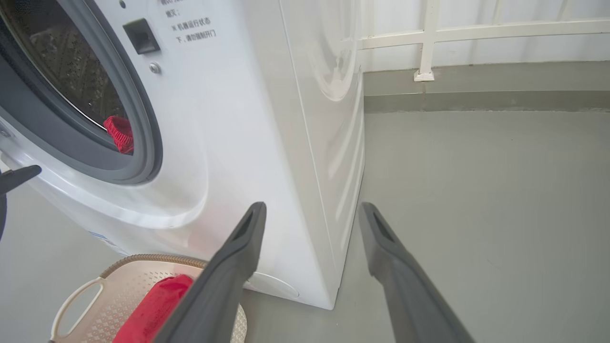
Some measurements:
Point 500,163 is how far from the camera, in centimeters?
57.1 centimeters.
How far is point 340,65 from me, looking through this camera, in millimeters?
308 millimeters.
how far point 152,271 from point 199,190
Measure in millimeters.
306 millimeters.
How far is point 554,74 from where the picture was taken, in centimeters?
70.9 centimeters.
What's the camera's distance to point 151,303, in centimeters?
36.7 centimeters.
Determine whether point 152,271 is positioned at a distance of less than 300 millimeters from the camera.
No.
